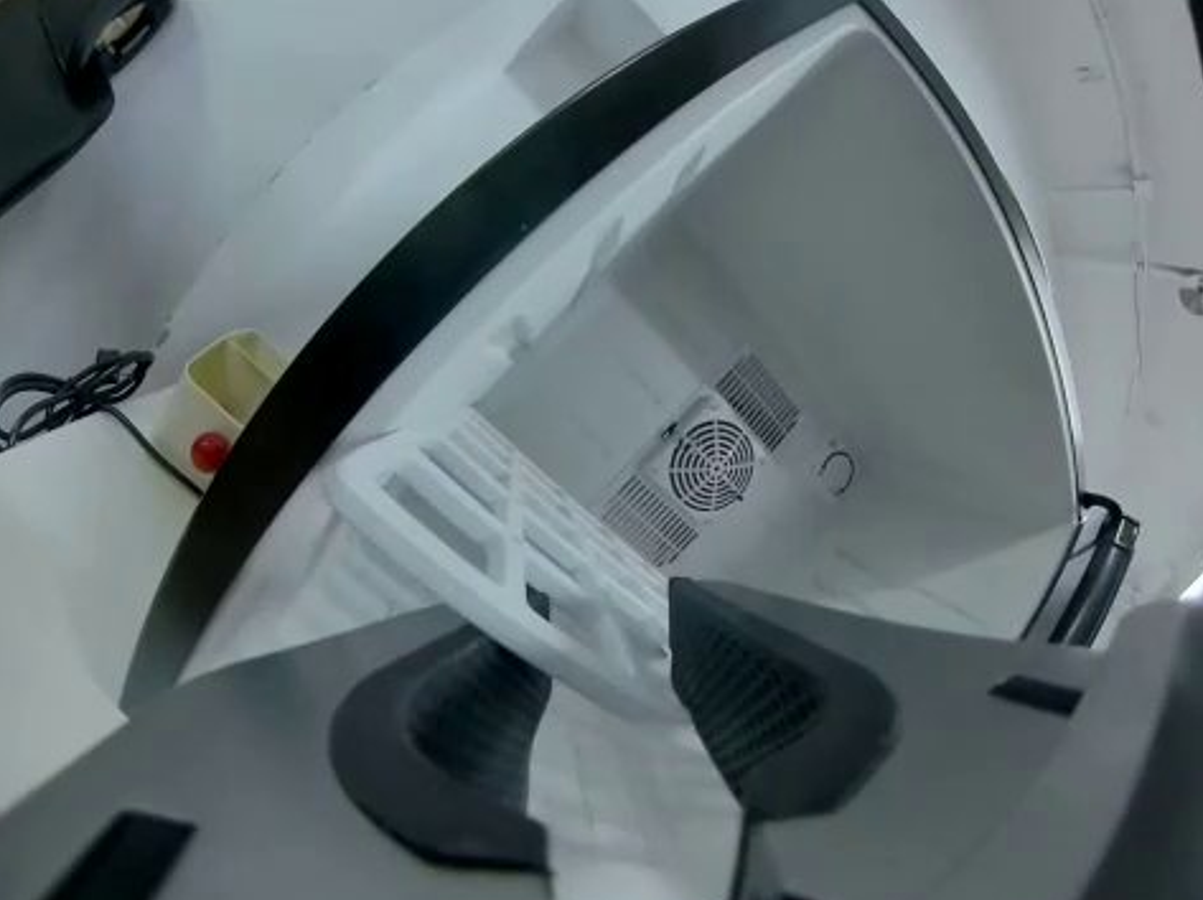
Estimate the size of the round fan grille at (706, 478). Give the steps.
True size ~ 8.1 cm
Edges: (696, 511), (726, 421)
Apparent size = sqrt((726 - 696)**2 + (511 - 421)**2) = 95 px
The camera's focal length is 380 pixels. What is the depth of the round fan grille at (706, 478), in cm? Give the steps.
Depth = focal length * true size / apparent size = 380 * 8.1 / 95 = 32.4 cm
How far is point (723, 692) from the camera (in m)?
0.071
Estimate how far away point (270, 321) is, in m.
0.431
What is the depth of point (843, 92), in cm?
12.2
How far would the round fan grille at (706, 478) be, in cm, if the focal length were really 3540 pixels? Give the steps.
Depth = focal length * true size / apparent size = 3540 * 8.1 / 95 = 301.8 cm
